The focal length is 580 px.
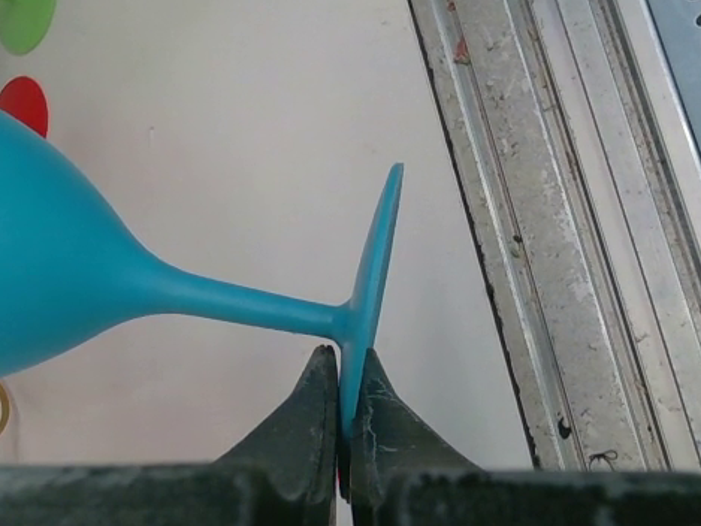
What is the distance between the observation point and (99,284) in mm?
125

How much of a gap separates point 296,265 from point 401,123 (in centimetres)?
8.9

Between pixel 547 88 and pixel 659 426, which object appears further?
pixel 547 88

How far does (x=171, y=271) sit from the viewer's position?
13.3 cm

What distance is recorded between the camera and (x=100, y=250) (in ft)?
0.414

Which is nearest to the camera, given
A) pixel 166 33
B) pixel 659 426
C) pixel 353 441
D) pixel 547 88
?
pixel 353 441

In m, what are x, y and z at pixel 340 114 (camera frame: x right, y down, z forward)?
(-0.005, -0.075, 0.296)

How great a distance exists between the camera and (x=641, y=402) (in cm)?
21.9

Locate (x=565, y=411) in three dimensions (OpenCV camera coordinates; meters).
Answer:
(0.088, 0.061, 0.233)

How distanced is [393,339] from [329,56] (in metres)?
0.148

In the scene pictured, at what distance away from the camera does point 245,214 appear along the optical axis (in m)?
0.324

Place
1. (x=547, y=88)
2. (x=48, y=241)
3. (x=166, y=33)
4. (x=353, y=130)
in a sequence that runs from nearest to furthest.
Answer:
1. (x=48, y=241)
2. (x=547, y=88)
3. (x=353, y=130)
4. (x=166, y=33)

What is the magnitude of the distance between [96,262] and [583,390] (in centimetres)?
18.9

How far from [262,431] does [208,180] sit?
26.8cm

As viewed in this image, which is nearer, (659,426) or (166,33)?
(659,426)

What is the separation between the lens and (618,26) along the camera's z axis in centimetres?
23.2

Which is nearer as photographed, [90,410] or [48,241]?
[48,241]

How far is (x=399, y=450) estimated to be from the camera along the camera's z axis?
8.1 centimetres

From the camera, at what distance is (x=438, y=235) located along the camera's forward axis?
26.6cm

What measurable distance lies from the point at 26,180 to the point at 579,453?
0.704 feet

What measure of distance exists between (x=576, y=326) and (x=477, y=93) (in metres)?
0.110

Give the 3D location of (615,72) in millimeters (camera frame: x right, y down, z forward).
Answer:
(105, -75, 231)

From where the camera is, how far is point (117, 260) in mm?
128
